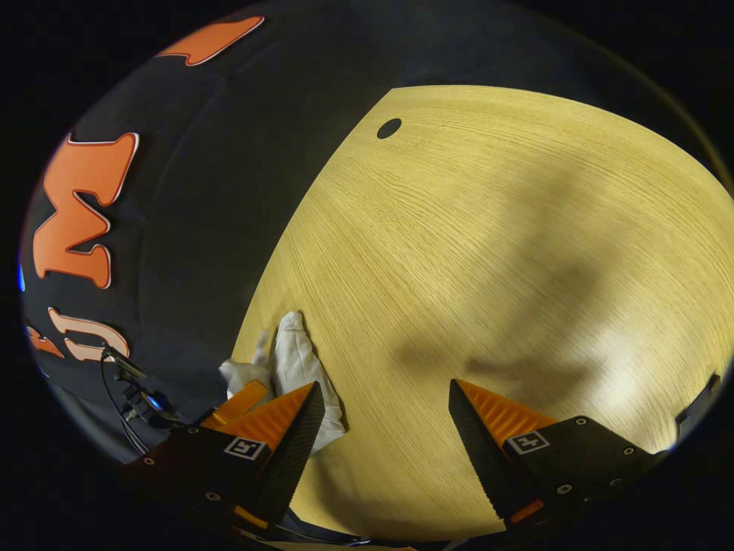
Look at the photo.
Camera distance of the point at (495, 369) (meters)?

About 0.159 meters.

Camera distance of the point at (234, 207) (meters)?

About 0.461 meters.

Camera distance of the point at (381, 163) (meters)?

About 0.341 meters.

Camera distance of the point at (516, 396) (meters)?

About 0.139 meters.

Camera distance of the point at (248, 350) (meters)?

About 0.603 meters.

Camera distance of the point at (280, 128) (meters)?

About 0.395 meters.

